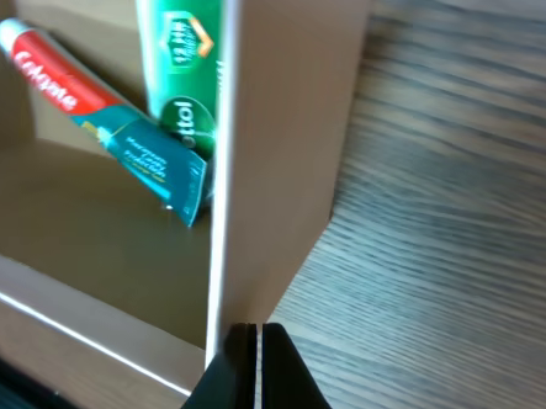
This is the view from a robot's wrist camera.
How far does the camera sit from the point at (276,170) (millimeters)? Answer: Roughly 101 mm from the viewpoint.
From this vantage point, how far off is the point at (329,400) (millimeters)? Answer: 225 mm or so.
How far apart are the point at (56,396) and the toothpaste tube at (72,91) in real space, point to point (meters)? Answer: They're about 0.325 m apart.
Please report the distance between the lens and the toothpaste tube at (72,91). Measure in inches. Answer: The depth is 6.7 in.
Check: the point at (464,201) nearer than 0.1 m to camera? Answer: Nope
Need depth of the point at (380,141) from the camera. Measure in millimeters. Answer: About 160 mm from the camera.
